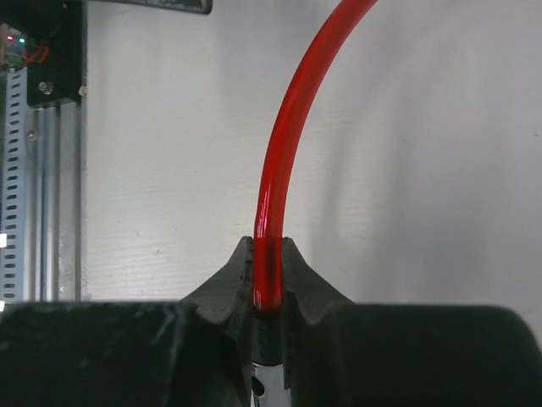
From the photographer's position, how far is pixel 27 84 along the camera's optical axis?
1.208ft

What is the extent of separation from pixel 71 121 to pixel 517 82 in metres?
0.406

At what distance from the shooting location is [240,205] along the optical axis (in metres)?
0.282

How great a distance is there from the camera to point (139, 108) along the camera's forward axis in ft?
1.061

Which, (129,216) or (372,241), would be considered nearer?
(372,241)

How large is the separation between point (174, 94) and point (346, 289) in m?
0.233

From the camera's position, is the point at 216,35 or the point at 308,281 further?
the point at 216,35

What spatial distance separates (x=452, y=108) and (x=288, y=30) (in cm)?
14.9

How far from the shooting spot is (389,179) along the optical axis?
24.6 centimetres

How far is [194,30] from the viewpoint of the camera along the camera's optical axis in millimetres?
311

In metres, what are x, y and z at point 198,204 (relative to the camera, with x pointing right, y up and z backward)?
(-0.066, 0.001, -0.294)

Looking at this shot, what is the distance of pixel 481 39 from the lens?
235 millimetres

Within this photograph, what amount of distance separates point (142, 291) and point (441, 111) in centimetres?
29.3

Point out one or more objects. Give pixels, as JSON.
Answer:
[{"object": "cable", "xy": [279, 162]}]

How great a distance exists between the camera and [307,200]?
0.264 meters

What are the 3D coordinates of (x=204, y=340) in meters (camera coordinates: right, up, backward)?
(-0.009, -0.019, -0.046)

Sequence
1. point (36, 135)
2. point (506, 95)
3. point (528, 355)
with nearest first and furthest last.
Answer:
point (528, 355) < point (506, 95) < point (36, 135)

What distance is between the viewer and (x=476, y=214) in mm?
227
